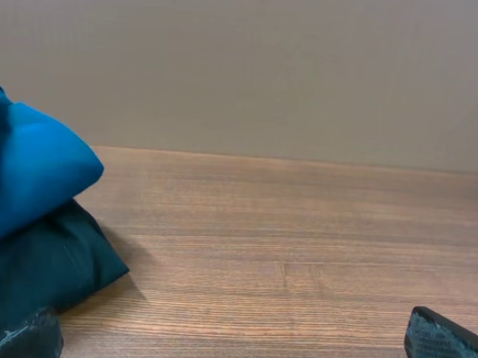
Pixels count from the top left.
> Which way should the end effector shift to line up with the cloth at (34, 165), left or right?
left
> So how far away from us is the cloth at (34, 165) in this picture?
28.2 centimetres
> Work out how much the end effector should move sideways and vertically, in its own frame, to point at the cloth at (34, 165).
16.1 centimetres left, 2.8 centimetres down
